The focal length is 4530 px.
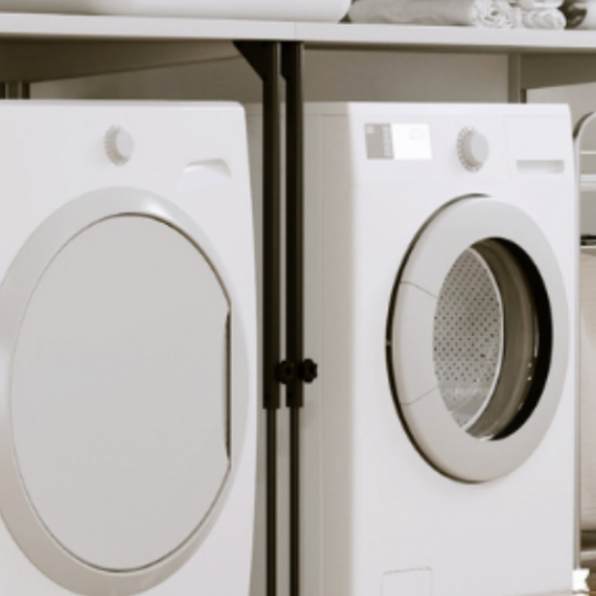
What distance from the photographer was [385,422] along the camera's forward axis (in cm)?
764

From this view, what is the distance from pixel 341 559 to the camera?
7598 millimetres

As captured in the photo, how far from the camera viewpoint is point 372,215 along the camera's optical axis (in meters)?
7.54

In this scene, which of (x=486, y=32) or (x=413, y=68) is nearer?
(x=486, y=32)

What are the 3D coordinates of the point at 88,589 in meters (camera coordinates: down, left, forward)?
(0.45, 0.32, 6.92)

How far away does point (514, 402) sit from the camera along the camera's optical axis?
8.14m

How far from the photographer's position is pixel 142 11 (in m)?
7.12

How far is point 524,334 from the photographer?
26.8 ft

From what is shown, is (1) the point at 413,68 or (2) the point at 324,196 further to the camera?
(1) the point at 413,68

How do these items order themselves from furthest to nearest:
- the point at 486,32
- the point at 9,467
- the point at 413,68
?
the point at 413,68, the point at 486,32, the point at 9,467

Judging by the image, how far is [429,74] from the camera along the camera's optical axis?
972 centimetres

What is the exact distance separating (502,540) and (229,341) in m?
0.95

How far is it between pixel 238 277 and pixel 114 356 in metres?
0.45

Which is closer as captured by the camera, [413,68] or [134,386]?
[134,386]

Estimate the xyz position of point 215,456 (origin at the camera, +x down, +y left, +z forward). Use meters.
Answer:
(0.25, 0.13, 7.22)

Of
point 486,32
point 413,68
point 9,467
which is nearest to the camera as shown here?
point 9,467

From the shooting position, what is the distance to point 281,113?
25.4 ft

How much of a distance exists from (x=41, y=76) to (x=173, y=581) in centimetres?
118

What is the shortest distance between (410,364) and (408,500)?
0.82 feet

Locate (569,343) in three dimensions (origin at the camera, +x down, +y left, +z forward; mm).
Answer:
(83, -492, 8210)

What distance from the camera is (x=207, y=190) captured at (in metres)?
7.21

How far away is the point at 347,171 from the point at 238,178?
0.27m

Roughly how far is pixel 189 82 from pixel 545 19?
77cm
